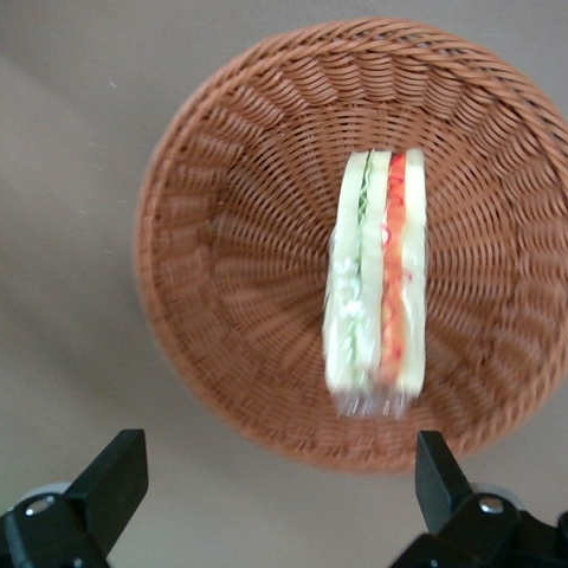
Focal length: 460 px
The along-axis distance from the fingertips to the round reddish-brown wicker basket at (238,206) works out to 185 mm.
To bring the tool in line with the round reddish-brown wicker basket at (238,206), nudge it left.
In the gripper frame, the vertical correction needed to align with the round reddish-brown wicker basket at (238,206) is 83 mm up.
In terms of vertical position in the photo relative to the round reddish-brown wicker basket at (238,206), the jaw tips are further down.
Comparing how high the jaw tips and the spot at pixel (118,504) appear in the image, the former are higher.
